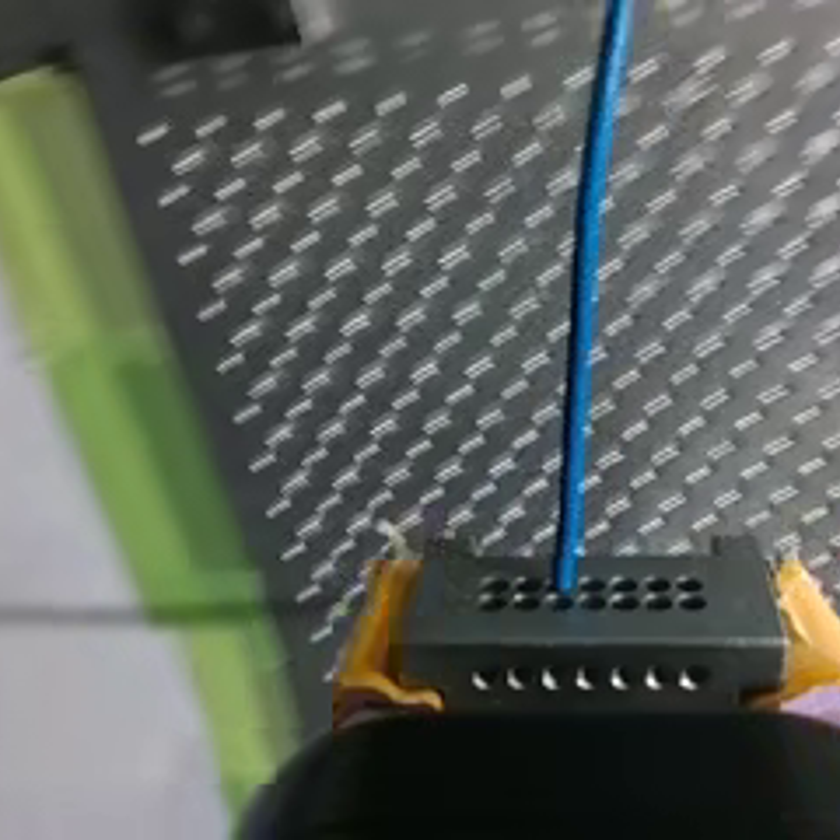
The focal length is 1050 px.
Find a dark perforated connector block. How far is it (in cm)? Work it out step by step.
Location: (659, 638)
Opposite edges: (404, 624), (778, 624)
Span in pixels = 778 − 404 = 374 px
Physical span ≈ 4.0 cm
Distance = focal length × physical span ÷ span in pixels = 1050 × 4.0 ÷ 374 = 11.2 cm
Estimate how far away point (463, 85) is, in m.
0.33
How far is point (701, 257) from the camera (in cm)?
34.3
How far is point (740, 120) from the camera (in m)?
0.32
